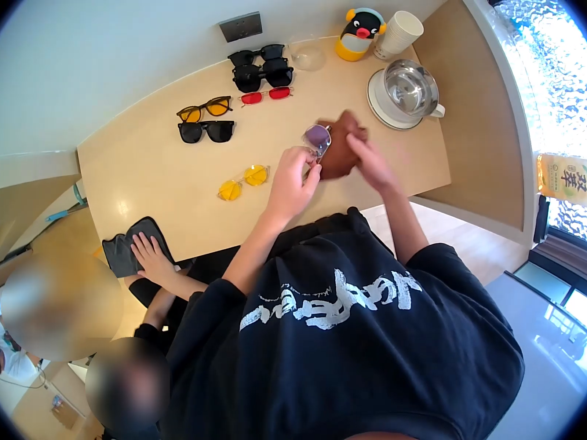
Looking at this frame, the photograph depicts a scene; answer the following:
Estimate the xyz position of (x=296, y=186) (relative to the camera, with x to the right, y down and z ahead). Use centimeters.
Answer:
(0.5, -5.4, 35.5)

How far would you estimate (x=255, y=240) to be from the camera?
0.37 meters

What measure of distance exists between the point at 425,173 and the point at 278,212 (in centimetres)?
43.9

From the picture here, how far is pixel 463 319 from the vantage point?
0.552 ft

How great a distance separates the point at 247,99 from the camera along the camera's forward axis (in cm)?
48.6

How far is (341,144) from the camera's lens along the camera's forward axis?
13.46 inches

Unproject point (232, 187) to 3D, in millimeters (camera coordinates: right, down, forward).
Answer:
(-151, -81, 542)

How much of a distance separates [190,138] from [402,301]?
568 millimetres

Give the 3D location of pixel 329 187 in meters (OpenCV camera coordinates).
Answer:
(0.091, -0.083, 0.564)

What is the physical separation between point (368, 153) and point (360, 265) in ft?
0.58

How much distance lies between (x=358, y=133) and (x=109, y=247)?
0.76 metres

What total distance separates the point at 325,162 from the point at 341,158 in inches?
1.17

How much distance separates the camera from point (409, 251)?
0.35 metres

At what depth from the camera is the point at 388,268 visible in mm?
268

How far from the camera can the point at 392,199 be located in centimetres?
35.7

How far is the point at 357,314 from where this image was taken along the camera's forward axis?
205 mm

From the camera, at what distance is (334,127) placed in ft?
1.10
